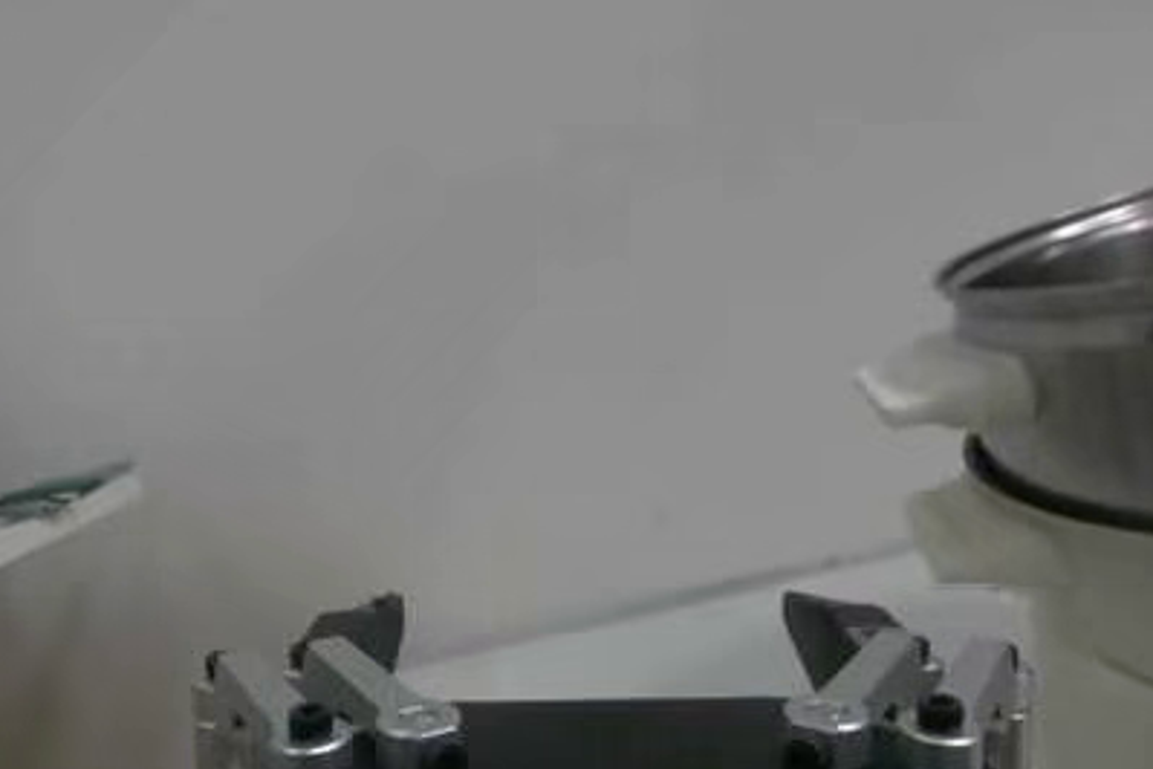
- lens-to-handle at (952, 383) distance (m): 0.310
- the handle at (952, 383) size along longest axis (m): 0.060
